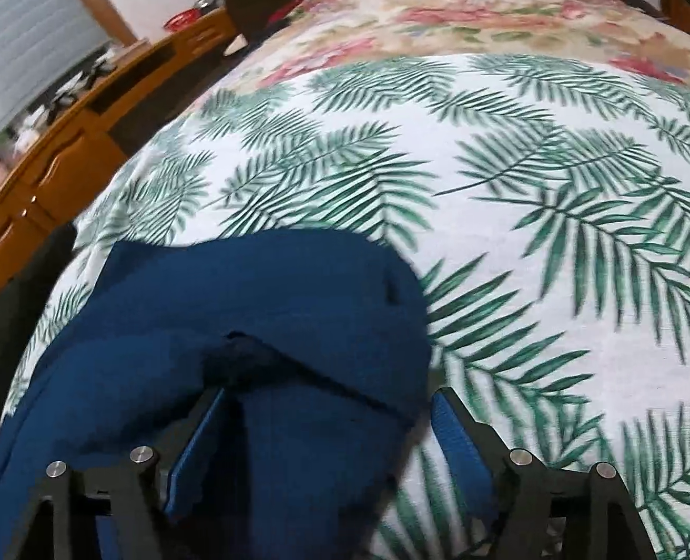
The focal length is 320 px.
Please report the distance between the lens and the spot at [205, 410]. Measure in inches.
It's 3.6 in away.

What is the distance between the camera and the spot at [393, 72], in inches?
Roughly 12.3 in from the viewpoint.

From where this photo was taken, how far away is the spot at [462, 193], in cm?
Looks like 17.3 cm.

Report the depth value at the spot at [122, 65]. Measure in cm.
That's 87.4 cm.

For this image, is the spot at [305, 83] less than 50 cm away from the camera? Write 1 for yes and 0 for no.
1

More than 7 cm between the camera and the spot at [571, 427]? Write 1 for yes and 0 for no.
1

